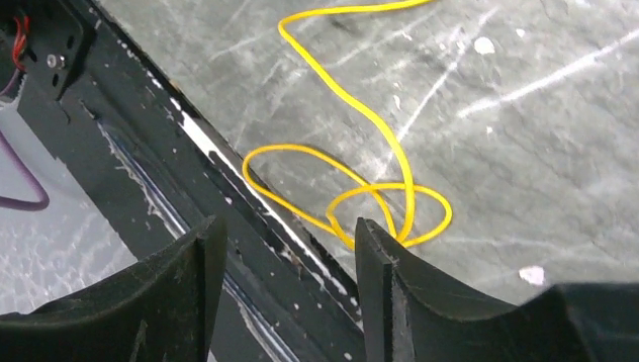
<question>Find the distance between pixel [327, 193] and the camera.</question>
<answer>about 24.7 cm</answer>
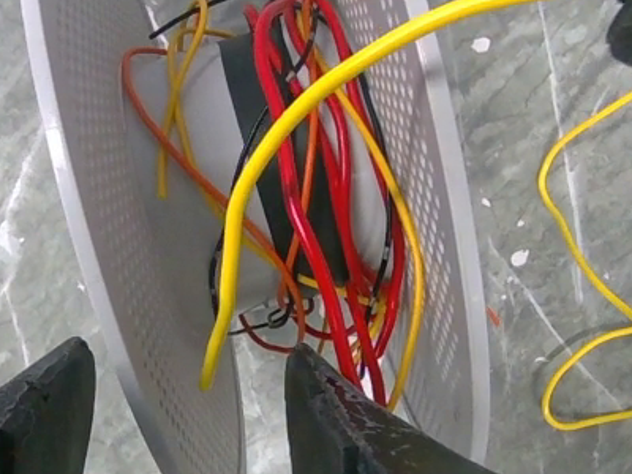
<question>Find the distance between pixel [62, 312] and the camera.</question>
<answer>about 30.7 cm</answer>
